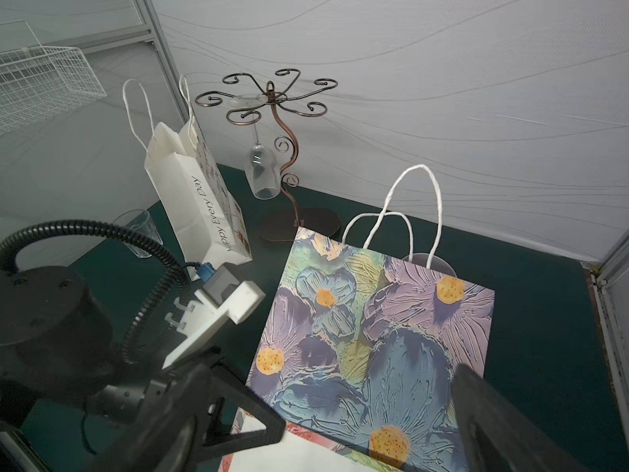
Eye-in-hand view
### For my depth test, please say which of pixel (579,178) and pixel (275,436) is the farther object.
pixel (579,178)

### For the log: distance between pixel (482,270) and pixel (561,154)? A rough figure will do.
10 inches

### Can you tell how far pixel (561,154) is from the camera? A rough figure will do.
19 inches

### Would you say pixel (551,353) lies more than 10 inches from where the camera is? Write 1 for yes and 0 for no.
1

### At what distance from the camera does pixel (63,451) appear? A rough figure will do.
17 inches

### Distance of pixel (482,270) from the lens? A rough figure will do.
23 inches

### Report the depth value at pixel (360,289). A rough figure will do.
10 inches

